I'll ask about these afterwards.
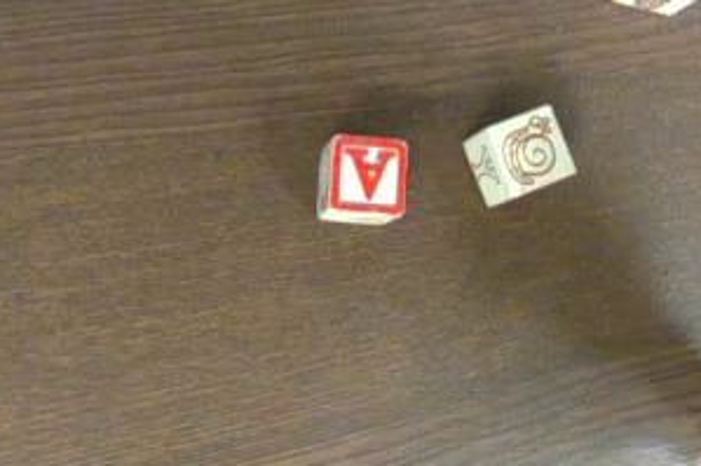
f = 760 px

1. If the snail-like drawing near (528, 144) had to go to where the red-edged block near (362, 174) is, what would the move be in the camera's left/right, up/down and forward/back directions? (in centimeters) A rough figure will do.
Left 7 cm, down 1 cm, back 1 cm.
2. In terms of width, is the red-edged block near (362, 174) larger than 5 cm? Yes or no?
No.
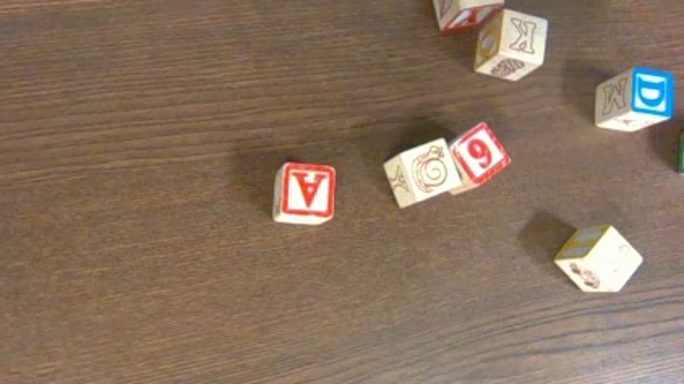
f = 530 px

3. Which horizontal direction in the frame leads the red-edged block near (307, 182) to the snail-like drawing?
Right.
